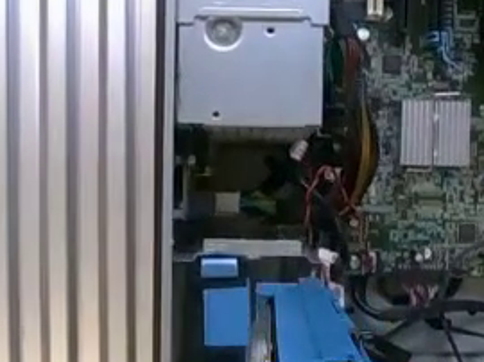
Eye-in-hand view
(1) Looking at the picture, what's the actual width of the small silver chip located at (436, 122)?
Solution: 0.044m.
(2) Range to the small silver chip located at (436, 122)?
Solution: 0.453m.
